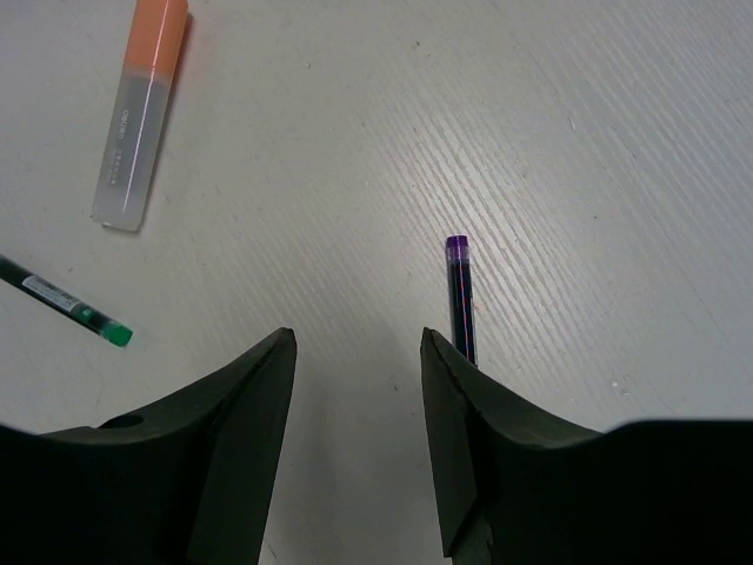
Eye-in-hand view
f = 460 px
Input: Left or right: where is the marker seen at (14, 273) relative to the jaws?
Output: left
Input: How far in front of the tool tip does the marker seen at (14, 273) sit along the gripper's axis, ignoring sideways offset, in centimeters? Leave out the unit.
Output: 6.8
